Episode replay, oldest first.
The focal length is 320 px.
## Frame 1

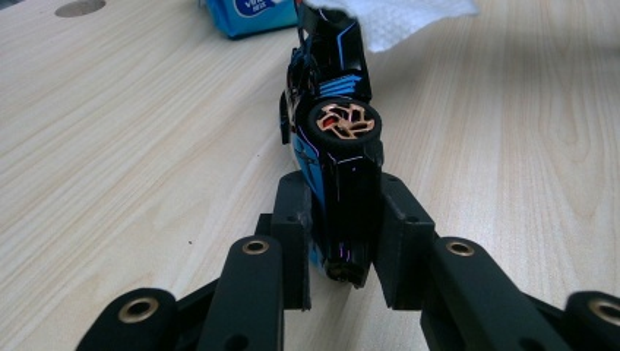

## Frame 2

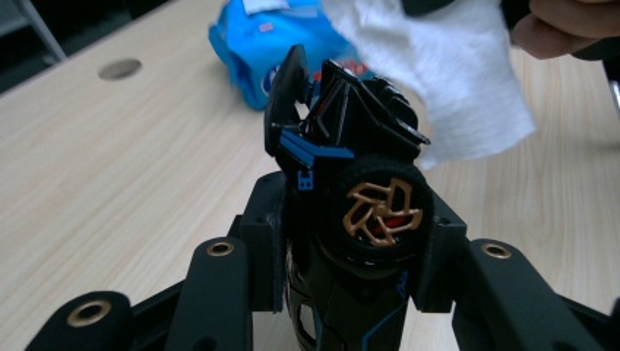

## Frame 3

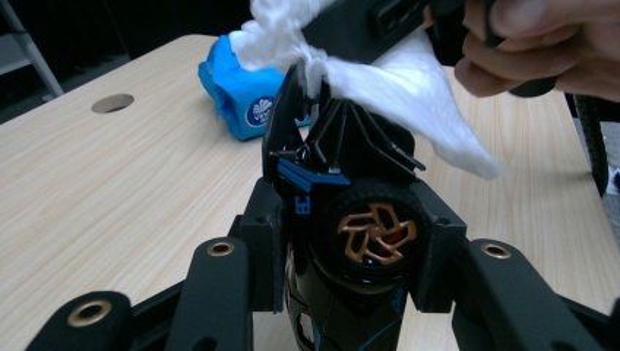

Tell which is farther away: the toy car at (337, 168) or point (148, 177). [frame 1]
Point (148, 177).

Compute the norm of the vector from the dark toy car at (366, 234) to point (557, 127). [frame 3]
357 millimetres.

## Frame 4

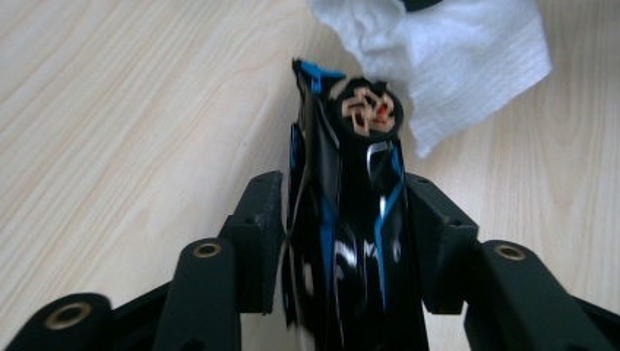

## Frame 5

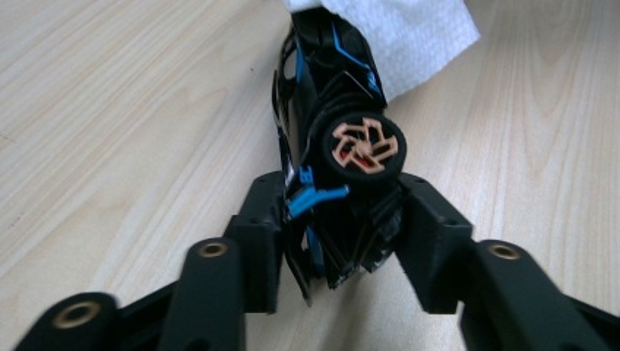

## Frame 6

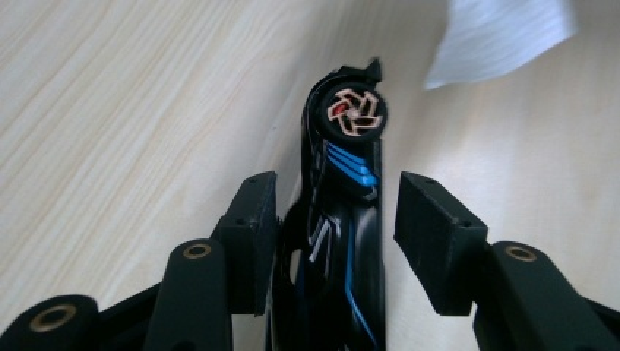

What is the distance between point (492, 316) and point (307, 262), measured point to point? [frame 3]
46 millimetres.

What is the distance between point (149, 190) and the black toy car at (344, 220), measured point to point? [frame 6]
122 millimetres.

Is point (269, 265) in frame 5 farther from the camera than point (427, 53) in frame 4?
No.

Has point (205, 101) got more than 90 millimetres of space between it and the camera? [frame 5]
Yes.

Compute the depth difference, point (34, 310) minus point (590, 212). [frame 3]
-47 millimetres.

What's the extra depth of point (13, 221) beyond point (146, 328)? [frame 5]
83 millimetres.

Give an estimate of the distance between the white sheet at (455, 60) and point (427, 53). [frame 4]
12 millimetres.

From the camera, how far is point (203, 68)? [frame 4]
187 millimetres.

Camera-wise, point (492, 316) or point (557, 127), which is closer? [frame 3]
Point (492, 316).

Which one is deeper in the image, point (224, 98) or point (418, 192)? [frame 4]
Point (224, 98).

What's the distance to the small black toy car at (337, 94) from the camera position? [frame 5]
88 millimetres.

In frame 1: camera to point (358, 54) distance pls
97 millimetres.

